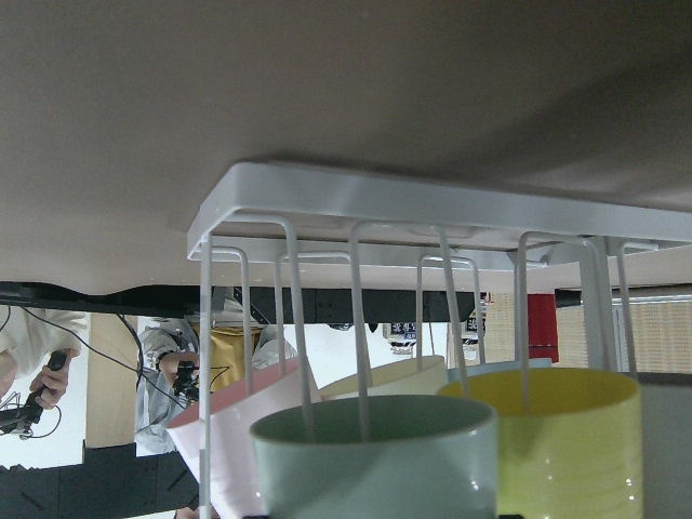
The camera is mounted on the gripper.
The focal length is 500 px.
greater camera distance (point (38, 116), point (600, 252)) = point (600, 252)
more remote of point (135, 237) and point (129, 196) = point (135, 237)
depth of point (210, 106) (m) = 0.110
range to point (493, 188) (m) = 0.169
